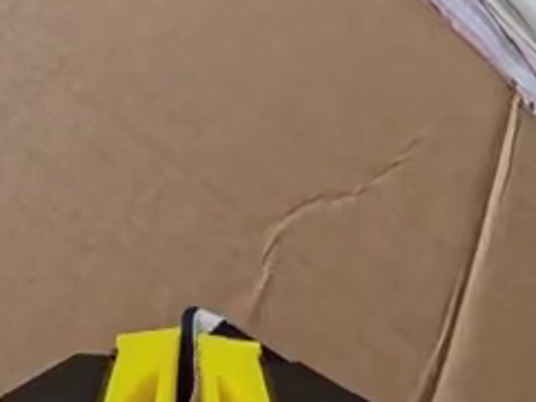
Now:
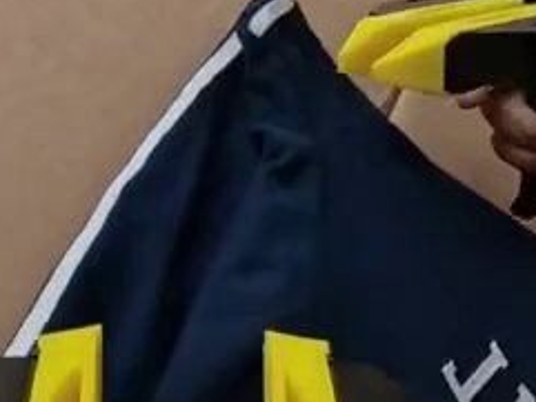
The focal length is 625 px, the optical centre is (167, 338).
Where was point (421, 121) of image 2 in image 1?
[474, 384]
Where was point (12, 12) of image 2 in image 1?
out of view
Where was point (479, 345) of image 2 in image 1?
out of view
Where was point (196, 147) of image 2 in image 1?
out of view
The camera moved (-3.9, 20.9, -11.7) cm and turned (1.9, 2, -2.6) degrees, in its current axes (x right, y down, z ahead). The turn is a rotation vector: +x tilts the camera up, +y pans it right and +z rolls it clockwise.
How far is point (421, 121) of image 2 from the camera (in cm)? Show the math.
Match in image 1: (474, 384)
Lens distortion: too large to triangulate
Depth ≈ 44.0 cm
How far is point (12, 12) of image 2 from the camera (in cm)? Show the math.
Match in image 1: out of view, so can't triangulate
Depth ≈ 30.3 cm
